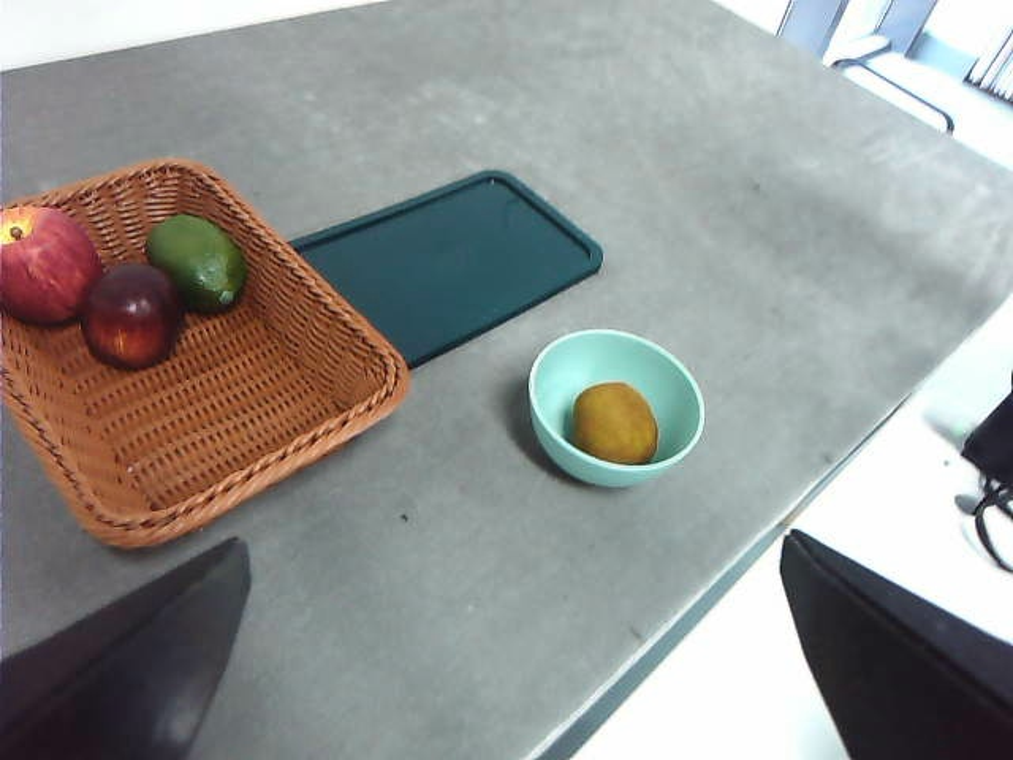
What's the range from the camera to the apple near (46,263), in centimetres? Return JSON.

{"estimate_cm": 45.2}

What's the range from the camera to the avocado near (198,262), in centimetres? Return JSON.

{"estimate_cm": 49.1}

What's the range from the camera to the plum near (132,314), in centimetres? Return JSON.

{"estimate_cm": 45.0}

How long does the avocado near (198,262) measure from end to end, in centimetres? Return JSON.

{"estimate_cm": 7.5}

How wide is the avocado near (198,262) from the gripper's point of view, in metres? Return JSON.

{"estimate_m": 0.048}

